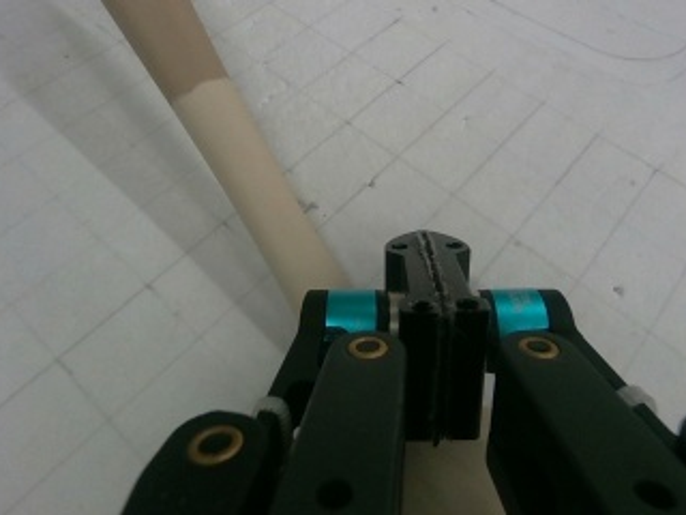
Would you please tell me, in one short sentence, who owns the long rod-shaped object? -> I'm sorry, but the photo can't show who owns it.
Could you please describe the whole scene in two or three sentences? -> A black gripper with teal cylindrical parts and brass-coloured rings points towards a pale surface marked with a grid of thin lines. A long beige rod with a browner section at the upper end runs diagonally from the top left and passes behind the gripper. A soft shadow falls across the surface to the left of the rod.
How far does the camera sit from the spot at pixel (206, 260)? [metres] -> 0.118
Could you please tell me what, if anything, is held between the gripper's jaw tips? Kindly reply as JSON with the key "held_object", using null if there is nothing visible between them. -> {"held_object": null}
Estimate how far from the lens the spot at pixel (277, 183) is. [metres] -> 0.109
